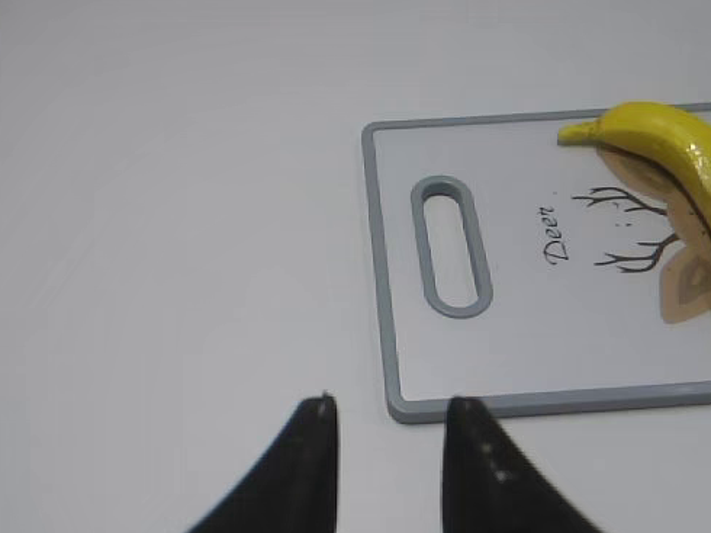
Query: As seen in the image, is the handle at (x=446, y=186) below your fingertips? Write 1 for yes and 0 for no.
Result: 0
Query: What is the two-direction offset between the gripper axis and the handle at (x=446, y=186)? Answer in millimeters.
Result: right: 42mm, down: 45mm
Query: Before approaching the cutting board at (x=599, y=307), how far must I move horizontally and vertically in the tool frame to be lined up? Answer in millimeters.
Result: right: 124mm, down: 94mm
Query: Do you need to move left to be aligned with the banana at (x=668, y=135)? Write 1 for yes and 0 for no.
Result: 0
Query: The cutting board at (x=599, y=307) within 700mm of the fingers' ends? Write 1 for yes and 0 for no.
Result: 1
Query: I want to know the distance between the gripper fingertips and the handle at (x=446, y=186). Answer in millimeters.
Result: 365mm
